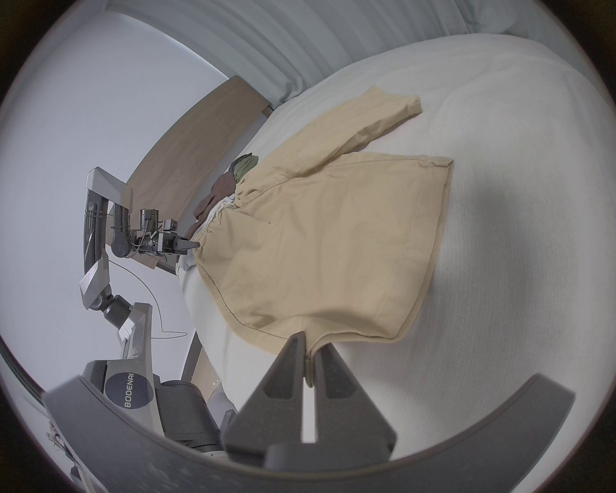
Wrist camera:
- 3D dist point (440, 210) to point (289, 302): 16.1cm.
- camera depth of point (238, 152): 103.4cm.
- range to point (289, 302): 16.2cm.
- estimated 3D distance, point (306, 165) to point (238, 152): 107.6cm.
- front-most of point (306, 165), point (245, 393): Point (245, 393).
